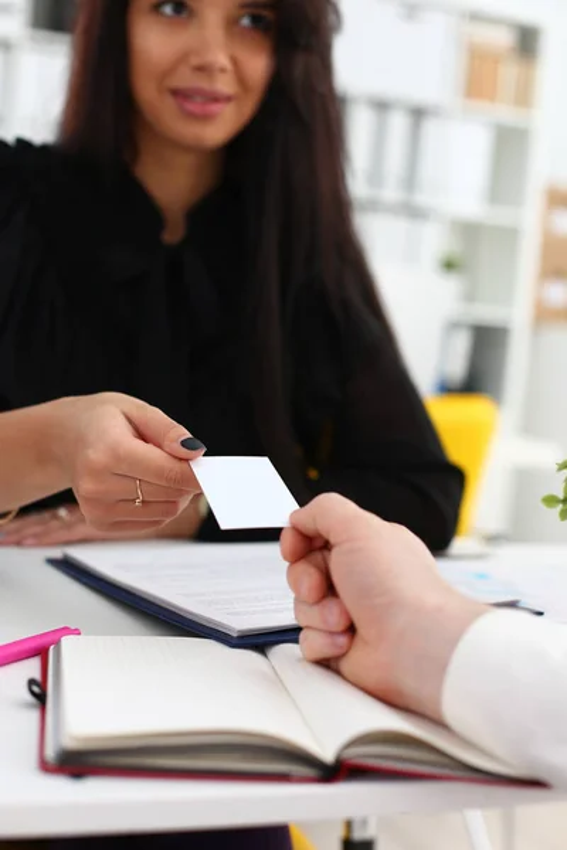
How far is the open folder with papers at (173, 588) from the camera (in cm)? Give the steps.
Edges: (47, 561), (284, 566)
Actual size ≈ 19.5 cm
Size in pixels = √((284 - 47)² + (566 - 561)²) = 237 px
Focal length ≈ 1060 px
Depth = focal length × actual size / size in pixels = 1060 × 19.5 / 237 = 87.2 cm
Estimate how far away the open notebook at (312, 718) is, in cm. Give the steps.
Edges: (43, 761), (524, 780)
Actual size ≈ 23.6 cm
Size in pixels = √((524 - 43)² + (780 - 761)²) = 481 px
Depth = focal length × actual size / size in pixels = 1060 × 23.6 / 481 = 52.0 cm
